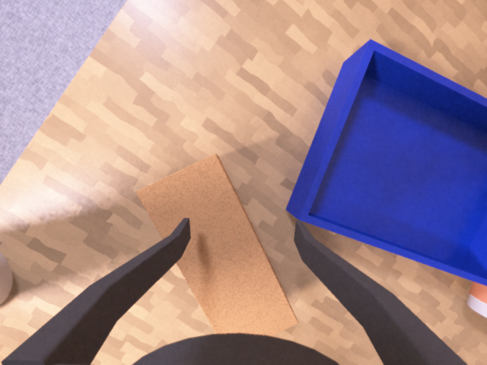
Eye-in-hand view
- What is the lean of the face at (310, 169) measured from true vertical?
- 0 degrees.
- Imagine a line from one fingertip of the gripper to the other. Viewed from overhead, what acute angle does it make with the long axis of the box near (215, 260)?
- 63 degrees.
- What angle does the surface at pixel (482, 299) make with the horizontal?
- 88 degrees.
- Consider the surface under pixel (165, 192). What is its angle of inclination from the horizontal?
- 0 degrees.
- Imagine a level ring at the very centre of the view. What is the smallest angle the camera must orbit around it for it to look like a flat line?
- 82 degrees.
